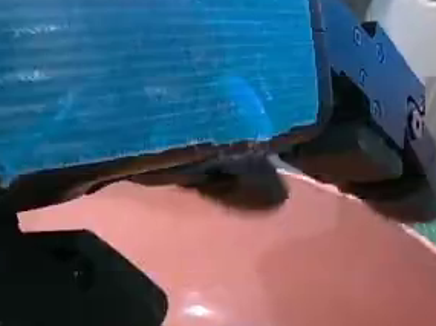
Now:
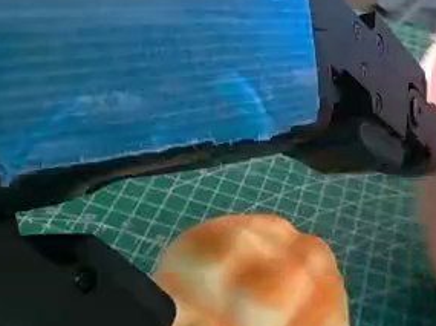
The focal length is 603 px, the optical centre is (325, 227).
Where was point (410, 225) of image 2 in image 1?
out of view
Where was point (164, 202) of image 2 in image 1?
out of view
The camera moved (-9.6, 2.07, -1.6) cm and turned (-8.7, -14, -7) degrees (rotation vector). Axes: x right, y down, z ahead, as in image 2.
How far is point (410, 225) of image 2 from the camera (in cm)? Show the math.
In image 1: out of view, so can't triangulate
Estimated depth ≈ 29.6 cm
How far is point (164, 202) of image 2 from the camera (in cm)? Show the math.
In image 1: out of view, so can't triangulate
Estimated depth ≈ 27.0 cm
